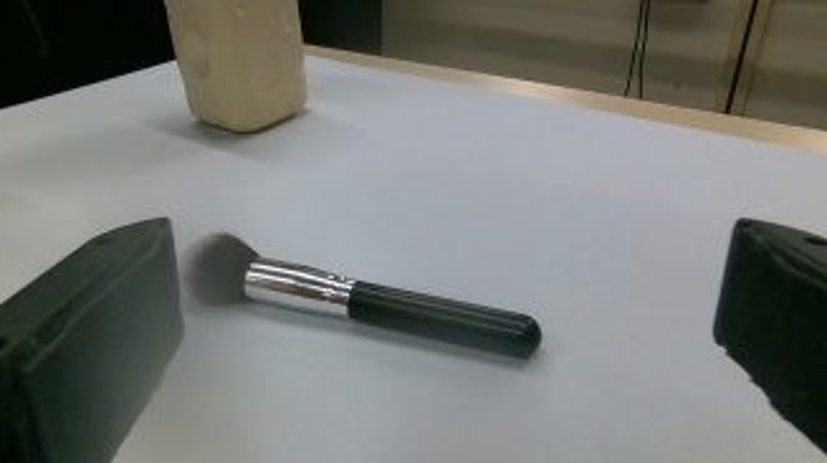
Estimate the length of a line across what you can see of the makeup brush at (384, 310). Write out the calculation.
Real size ≈ 14.8 cm
Edges: (206, 261), (533, 351)
Size in pixels = √((533 − 206)² + (351 − 261)²) = 339 px
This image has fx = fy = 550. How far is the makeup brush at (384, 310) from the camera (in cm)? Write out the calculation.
Depth = focal length × real size ÷ size in pixels = 550 × 14.8 ÷ 339 = 24.0 cm
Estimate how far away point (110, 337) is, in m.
0.07
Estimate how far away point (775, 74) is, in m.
1.28
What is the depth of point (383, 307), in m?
0.23
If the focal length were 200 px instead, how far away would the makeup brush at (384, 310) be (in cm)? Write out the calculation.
Depth = focal length × real size ÷ size in pixels = 200 × 14.8 ÷ 339 = 8.7 cm
